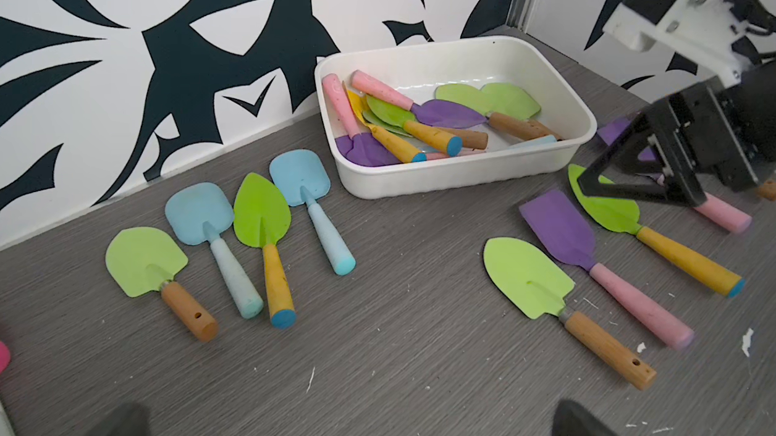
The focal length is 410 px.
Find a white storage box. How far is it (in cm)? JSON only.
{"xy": [413, 70], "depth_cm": 67.2}
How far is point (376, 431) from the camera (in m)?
0.376
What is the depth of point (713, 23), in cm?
28.2
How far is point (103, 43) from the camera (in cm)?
46.7
